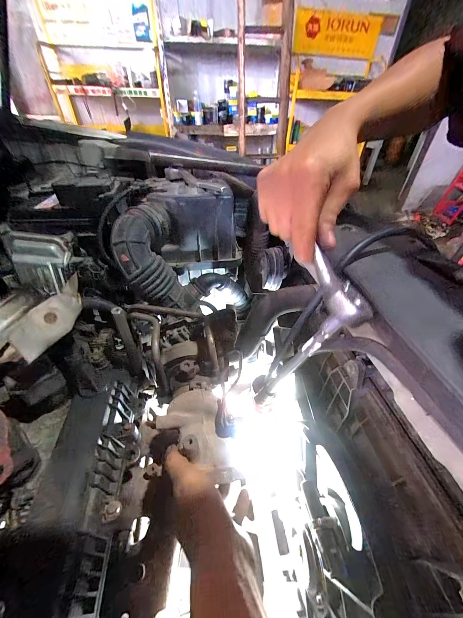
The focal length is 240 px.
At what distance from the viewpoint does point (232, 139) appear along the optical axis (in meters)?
2.178

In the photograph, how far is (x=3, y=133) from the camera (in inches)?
25.57

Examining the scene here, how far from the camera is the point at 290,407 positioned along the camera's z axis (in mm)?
476

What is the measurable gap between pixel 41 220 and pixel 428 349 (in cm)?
59.5

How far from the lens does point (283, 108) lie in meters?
1.787

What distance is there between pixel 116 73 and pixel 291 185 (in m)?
2.438

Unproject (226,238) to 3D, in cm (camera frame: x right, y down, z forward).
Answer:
(-0.9, -14.1, 48.7)

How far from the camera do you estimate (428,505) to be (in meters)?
0.228

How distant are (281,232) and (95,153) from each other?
0.748 metres

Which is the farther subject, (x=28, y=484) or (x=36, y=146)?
(x=36, y=146)

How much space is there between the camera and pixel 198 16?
1400 millimetres

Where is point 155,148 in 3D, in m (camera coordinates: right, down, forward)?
(-0.208, -0.442, 0.669)

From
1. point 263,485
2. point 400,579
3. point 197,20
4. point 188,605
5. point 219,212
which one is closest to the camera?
point 400,579

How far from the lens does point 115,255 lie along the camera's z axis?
1.225 ft

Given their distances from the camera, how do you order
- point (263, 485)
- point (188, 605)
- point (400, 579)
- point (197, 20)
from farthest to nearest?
point (197, 20)
point (263, 485)
point (188, 605)
point (400, 579)

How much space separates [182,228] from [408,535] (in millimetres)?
507

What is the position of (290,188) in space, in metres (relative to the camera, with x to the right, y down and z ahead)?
(0.052, -0.105, 0.213)

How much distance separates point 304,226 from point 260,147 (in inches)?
97.62

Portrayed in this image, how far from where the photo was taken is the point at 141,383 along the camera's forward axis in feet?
1.244

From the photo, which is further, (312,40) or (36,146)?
(312,40)

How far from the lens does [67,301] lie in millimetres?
260

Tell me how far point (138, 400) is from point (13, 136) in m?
0.813

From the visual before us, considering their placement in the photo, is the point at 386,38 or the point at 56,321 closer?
the point at 56,321
